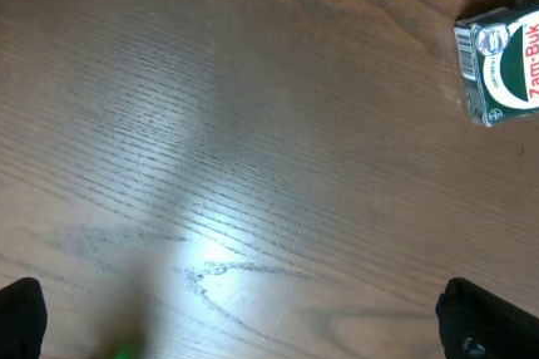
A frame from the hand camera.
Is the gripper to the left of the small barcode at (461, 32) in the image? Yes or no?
Yes.
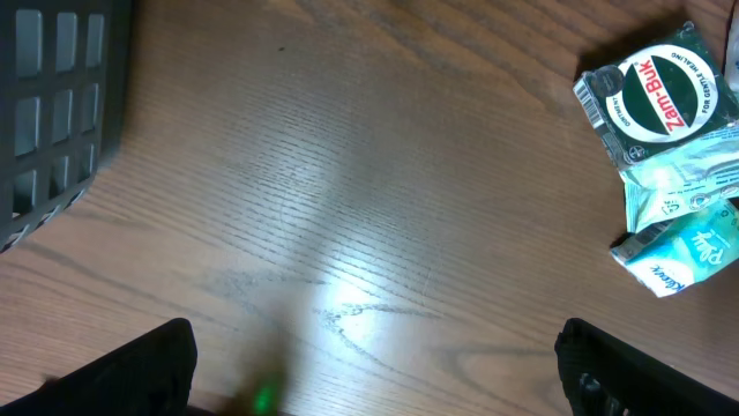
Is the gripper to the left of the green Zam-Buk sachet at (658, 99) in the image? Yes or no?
Yes.
